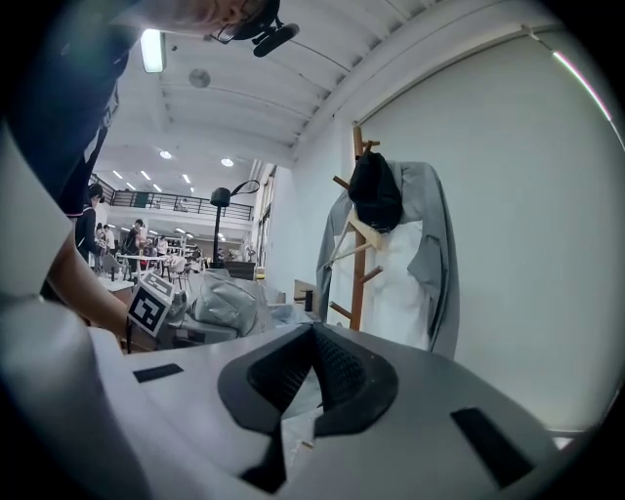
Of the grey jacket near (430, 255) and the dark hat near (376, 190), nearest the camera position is the grey jacket.
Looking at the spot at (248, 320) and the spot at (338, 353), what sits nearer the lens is the spot at (338, 353).
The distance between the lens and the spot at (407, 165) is 331 mm.
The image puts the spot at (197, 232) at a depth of 5074 mm.
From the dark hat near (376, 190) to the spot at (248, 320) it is 426 mm.
